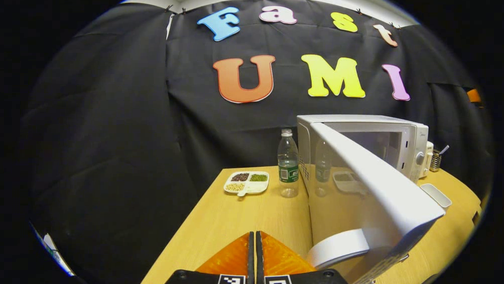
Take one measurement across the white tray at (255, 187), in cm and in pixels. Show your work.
Physical span ≈ 15.1 cm
Opposite edges: (226, 181), (268, 183)
Span in the image = √((268 - 226)² + (183 - 181)²) = 42 px
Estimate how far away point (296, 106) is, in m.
0.706
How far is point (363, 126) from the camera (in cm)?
31.0
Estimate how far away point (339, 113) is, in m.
0.708
